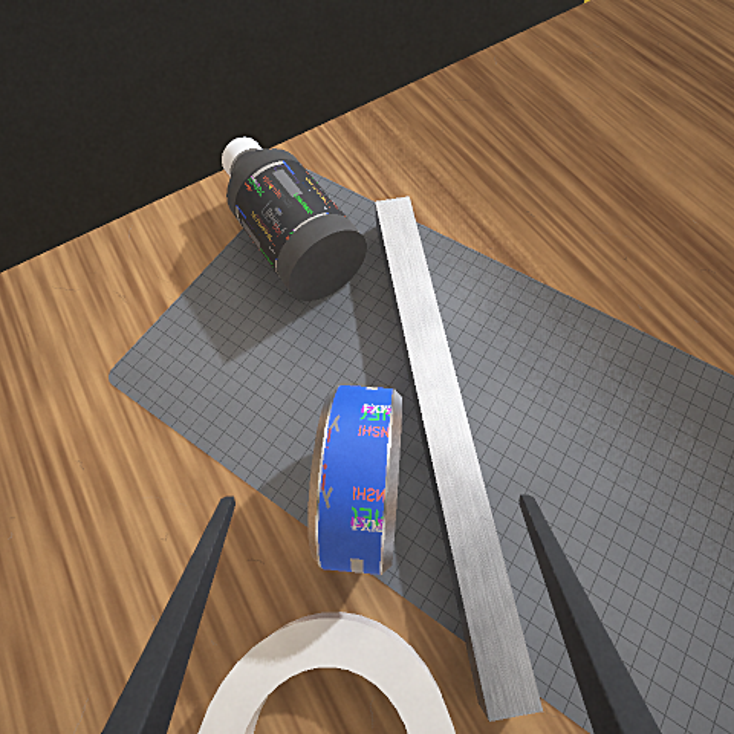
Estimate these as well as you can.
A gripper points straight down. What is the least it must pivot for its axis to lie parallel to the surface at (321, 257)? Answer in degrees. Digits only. 0
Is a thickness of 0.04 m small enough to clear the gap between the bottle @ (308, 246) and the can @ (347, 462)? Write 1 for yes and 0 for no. 1
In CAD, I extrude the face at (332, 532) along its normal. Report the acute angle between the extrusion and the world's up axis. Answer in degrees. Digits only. 41
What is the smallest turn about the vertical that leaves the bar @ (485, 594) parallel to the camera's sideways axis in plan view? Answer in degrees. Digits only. 81
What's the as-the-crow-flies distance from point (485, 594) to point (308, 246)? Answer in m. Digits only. 0.20
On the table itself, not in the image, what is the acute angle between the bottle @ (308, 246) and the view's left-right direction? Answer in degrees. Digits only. 56
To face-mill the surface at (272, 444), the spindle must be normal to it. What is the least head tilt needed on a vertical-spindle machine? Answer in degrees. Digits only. 0
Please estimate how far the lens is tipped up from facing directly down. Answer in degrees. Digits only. 23
